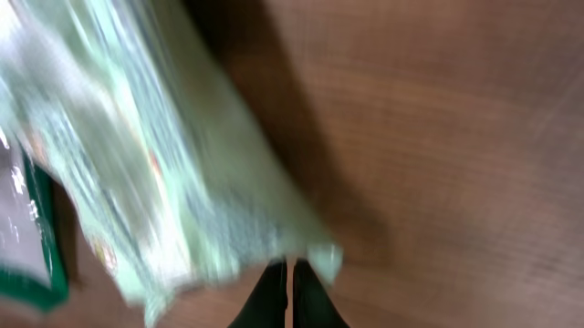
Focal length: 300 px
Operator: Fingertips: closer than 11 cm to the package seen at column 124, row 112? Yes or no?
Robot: yes
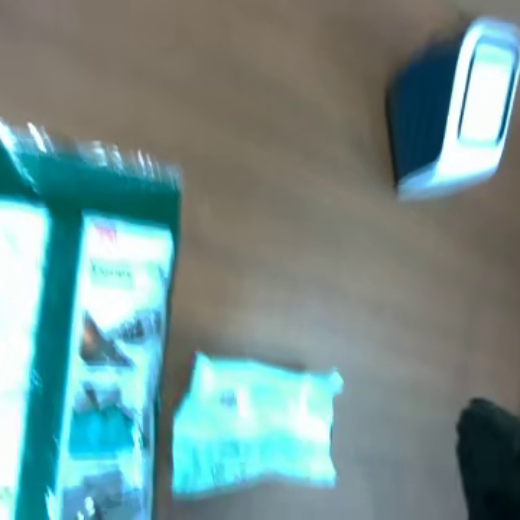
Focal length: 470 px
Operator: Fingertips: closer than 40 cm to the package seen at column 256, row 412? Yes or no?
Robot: yes
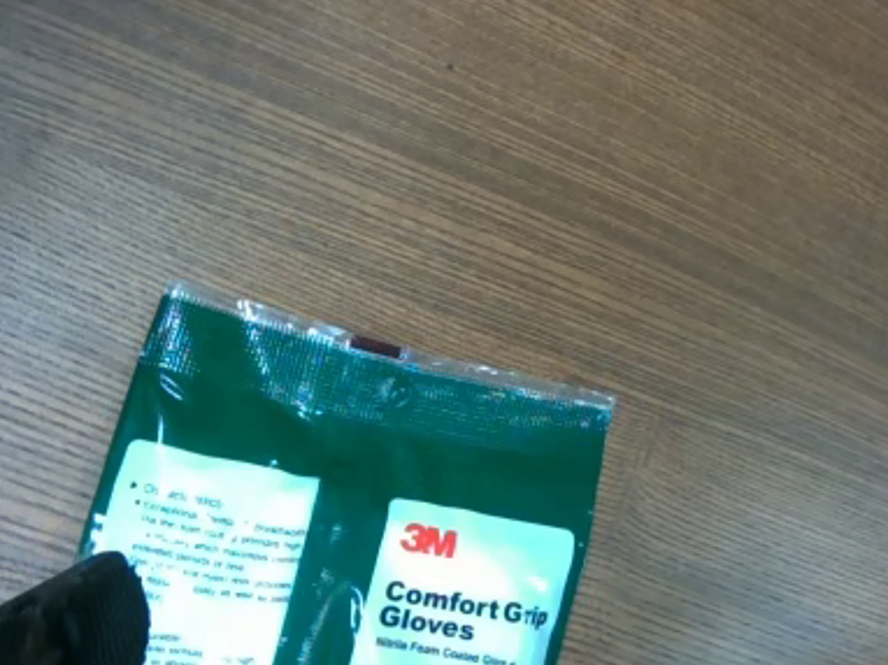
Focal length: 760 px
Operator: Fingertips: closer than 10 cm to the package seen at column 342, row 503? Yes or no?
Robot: no
